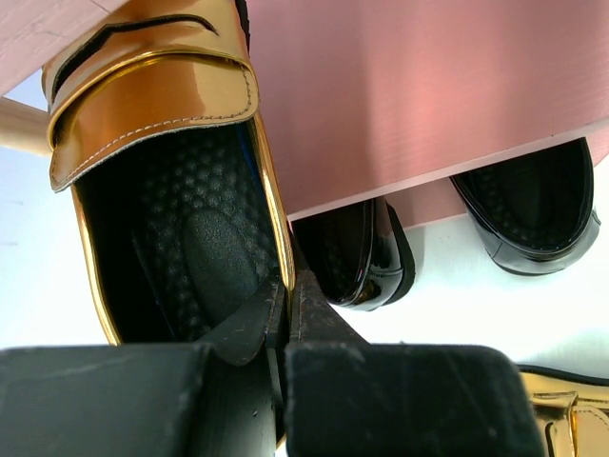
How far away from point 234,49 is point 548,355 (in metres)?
0.34

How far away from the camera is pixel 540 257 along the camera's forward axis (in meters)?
0.22

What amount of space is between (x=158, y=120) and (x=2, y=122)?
179 millimetres

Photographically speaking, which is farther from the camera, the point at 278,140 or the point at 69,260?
the point at 69,260

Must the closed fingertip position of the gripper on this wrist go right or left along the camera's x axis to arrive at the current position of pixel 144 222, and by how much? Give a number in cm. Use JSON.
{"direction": "left", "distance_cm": 6.1}

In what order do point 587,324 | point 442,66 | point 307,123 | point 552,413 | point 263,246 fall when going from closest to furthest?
1. point 263,246
2. point 442,66
3. point 307,123
4. point 552,413
5. point 587,324

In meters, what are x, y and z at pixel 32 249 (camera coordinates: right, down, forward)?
(-0.309, 0.018, 0.415)

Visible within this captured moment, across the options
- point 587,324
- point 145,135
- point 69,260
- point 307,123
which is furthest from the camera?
point 69,260

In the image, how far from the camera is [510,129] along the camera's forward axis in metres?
0.17

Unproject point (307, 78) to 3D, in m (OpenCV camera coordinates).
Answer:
(0.000, -0.093, 0.221)

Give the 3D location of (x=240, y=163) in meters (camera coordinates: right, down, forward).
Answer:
(-0.027, -0.029, 0.152)

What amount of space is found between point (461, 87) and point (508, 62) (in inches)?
0.89

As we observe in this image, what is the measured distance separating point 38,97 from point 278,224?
16.22 inches

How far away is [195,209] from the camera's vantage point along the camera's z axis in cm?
15.4

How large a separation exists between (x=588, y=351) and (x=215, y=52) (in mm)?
352

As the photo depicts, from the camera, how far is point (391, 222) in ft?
1.08

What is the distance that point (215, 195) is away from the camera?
154 mm

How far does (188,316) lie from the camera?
0.493ft

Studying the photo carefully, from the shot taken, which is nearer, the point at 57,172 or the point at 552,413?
the point at 57,172

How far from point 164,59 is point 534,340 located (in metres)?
0.35

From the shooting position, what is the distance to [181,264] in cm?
15.1

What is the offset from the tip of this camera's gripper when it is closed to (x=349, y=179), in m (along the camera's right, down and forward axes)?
(0.029, -0.046, 0.055)

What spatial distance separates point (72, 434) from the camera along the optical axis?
29 millimetres

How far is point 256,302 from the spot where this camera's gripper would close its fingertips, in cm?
4.7

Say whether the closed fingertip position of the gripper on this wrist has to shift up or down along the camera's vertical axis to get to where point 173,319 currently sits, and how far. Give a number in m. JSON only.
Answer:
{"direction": "down", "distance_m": 0.019}

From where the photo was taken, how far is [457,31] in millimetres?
186

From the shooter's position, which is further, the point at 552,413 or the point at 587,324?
the point at 587,324
